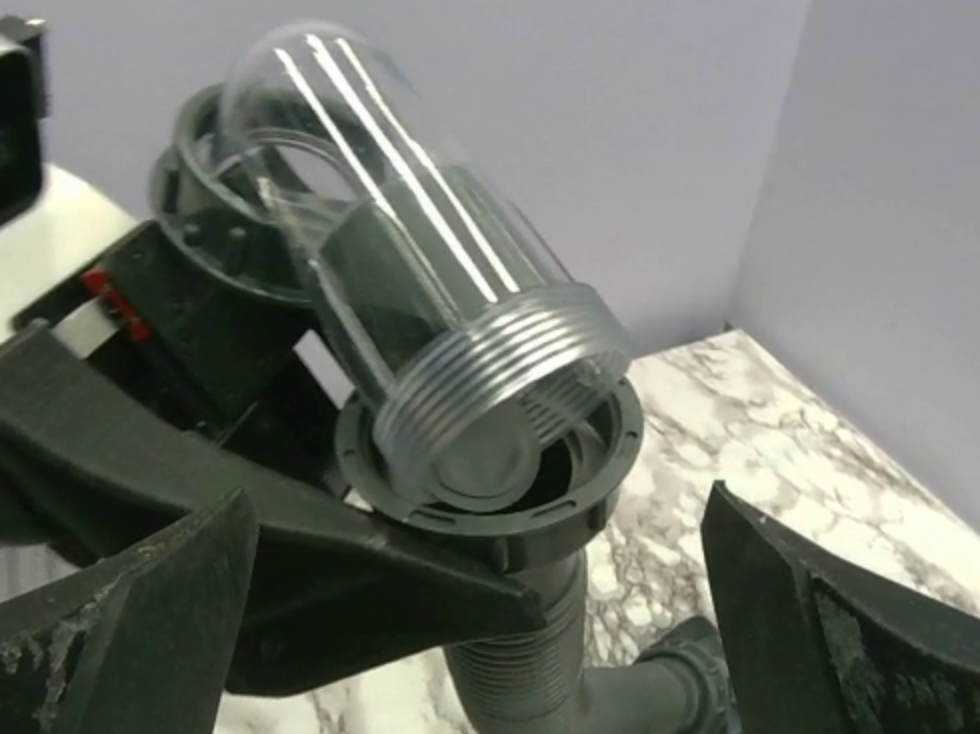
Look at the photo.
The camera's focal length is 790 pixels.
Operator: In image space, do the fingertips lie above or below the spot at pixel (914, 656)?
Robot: above
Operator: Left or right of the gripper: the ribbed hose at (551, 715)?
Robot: right
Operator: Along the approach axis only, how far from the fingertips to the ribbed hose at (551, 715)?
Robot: 9 mm
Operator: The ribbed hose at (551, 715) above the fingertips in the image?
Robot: no
